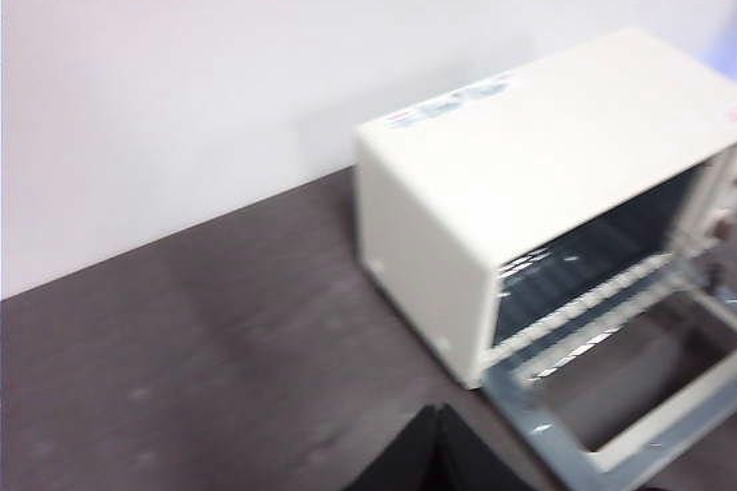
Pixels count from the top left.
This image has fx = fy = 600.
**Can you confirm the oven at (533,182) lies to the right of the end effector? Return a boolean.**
True

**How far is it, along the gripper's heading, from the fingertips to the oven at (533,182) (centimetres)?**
39.6

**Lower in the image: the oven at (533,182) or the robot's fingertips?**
The robot's fingertips

